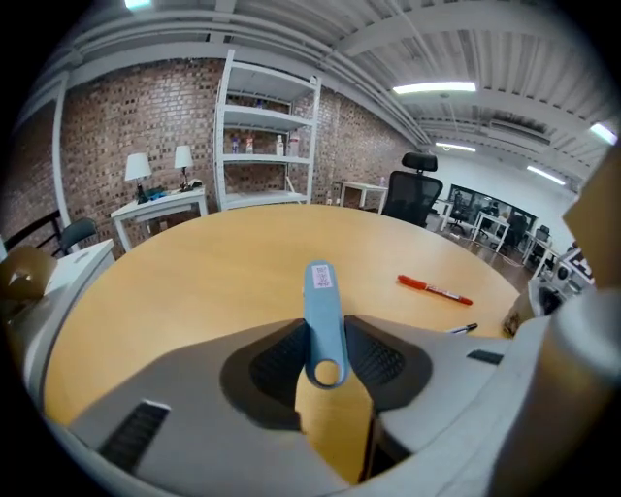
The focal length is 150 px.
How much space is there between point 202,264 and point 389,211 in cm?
152.7

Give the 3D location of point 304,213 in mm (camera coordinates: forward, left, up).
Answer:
(538, 71, 111)

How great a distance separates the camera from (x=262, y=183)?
183.3 centimetres

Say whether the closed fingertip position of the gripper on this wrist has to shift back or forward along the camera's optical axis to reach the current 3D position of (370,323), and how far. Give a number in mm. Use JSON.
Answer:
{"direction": "back", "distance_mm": 23}

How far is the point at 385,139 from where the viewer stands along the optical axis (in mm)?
3060

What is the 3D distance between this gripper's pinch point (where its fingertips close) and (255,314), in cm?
10.5

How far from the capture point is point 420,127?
3.06 meters

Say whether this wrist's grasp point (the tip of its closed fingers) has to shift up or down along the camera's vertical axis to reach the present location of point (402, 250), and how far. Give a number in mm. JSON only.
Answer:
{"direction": "up", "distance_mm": 33}

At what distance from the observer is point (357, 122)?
7.806 ft

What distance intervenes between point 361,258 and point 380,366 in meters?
0.23

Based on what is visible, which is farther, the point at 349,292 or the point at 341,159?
the point at 341,159

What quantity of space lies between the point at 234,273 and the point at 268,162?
6.532ft

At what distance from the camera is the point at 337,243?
1.117 feet

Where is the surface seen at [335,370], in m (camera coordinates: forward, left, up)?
(0.108, -0.011, -0.117)

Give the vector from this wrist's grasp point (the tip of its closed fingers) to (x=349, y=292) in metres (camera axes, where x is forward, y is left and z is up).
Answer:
(0.092, -0.030, -0.019)

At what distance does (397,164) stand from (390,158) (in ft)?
1.66

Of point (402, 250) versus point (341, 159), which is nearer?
point (402, 250)

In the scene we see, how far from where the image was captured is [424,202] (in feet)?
3.73

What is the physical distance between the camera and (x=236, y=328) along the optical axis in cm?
13.5

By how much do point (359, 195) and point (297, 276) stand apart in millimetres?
3172

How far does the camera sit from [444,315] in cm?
16.0

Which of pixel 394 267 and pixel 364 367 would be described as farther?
pixel 394 267

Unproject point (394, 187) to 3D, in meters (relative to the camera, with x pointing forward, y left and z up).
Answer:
(1.329, -0.712, 0.549)

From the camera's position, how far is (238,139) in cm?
140.2

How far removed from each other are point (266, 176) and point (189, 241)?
1.83 metres

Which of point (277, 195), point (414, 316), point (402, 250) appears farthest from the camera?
point (277, 195)

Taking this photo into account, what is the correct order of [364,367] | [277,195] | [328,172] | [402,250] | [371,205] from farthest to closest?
1. [371,205]
2. [328,172]
3. [277,195]
4. [402,250]
5. [364,367]
